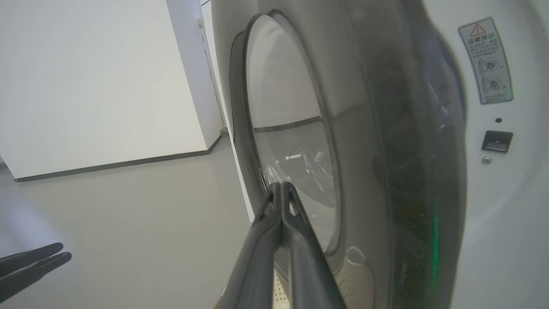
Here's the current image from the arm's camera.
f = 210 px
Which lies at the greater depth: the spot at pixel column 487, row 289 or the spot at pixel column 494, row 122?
spot at pixel column 487, row 289
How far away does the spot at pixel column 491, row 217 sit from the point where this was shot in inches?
8.5
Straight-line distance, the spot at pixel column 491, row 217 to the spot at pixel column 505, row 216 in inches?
0.5
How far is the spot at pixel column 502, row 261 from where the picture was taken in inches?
8.5
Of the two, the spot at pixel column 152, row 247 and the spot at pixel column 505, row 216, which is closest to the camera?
spot at pixel column 505, row 216
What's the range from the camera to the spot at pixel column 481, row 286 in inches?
9.5
